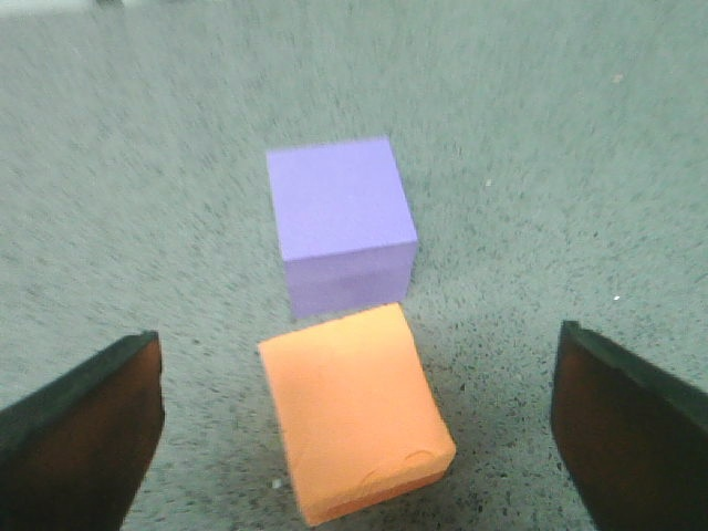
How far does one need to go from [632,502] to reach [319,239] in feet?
0.57

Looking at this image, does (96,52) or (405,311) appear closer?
(405,311)

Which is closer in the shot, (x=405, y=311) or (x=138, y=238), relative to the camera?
(x=405, y=311)

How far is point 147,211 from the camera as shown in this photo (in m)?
0.32

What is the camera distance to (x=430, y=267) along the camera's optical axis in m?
0.30

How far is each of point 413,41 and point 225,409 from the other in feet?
0.94

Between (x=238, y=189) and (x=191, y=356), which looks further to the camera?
(x=238, y=189)

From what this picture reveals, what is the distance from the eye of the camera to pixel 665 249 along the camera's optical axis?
309 millimetres

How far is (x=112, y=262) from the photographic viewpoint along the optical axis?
0.30 meters

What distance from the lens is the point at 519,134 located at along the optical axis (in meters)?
0.35

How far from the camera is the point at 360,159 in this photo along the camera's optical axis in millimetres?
261

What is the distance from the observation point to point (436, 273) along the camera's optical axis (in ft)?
0.98

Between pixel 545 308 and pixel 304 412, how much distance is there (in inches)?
5.96

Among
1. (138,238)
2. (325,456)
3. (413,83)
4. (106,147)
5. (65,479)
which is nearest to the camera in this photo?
(65,479)

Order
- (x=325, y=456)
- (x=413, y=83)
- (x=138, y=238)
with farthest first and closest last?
(x=413, y=83), (x=138, y=238), (x=325, y=456)

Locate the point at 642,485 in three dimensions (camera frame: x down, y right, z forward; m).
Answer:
(0.033, 0.039, 0.074)

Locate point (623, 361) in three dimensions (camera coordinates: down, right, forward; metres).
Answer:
(0.018, 0.040, 0.082)

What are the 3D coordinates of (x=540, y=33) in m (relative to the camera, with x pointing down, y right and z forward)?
(-0.155, 0.139, 0.408)

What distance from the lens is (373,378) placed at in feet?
0.68

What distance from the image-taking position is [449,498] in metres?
0.24

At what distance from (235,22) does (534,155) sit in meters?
0.24

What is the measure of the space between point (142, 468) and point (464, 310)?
219 mm

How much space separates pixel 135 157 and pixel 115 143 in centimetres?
1.9
